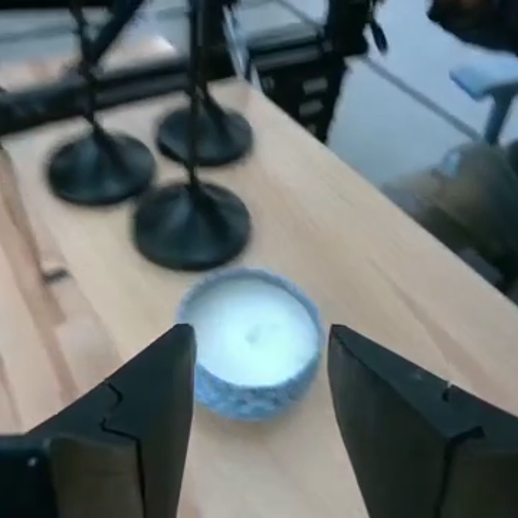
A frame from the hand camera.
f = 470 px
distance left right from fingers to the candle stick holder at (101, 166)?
8.4 centimetres left

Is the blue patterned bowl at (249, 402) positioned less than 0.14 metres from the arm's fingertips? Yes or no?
yes

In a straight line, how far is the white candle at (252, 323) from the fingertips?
around 8.6 centimetres

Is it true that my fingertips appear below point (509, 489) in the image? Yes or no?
no

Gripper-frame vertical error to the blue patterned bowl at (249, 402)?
5.5 centimetres down

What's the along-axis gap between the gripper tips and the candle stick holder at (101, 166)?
around 18.7 centimetres

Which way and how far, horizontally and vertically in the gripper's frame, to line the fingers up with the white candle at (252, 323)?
0.2 centimetres right / 3.5 centimetres down

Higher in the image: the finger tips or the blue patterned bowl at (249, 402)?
the finger tips

